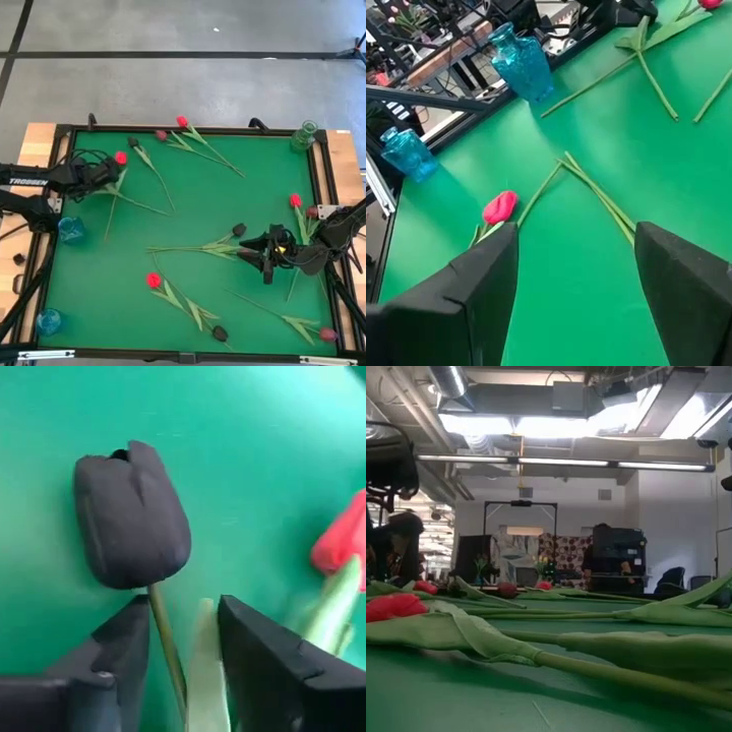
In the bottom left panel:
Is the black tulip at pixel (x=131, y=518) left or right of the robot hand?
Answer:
Left
